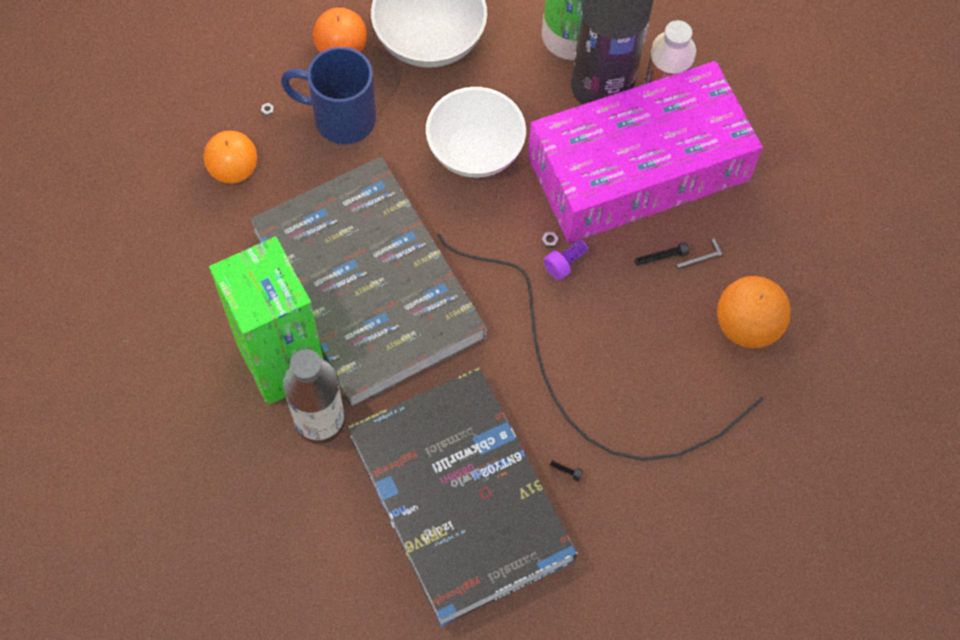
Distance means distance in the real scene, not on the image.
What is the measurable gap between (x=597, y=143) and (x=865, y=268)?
33.9 centimetres

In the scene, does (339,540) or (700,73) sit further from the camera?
(700,73)

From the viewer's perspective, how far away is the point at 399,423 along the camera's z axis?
1.48 m

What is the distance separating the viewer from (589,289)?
1589 millimetres

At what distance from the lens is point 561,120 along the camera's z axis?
1586 millimetres

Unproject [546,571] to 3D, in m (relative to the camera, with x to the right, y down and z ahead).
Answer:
(0.068, 0.259, 1.451)

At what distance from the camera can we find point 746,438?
152.2cm

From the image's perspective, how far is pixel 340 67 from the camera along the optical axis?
163.2 centimetres

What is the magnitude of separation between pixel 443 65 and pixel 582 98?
169 mm

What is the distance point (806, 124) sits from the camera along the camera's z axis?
1681 mm

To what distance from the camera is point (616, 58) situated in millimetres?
1578

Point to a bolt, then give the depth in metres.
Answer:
(563, 260), 1.569 metres

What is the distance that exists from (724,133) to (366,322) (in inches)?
17.88

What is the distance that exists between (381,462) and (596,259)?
0.35 m

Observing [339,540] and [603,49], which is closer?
[339,540]

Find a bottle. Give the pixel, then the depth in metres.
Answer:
(314, 397), 1.395 metres

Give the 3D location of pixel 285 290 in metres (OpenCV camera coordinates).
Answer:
(-0.188, -0.028, 1.359)

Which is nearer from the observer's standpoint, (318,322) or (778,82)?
(318,322)

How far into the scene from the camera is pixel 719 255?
160.2 centimetres
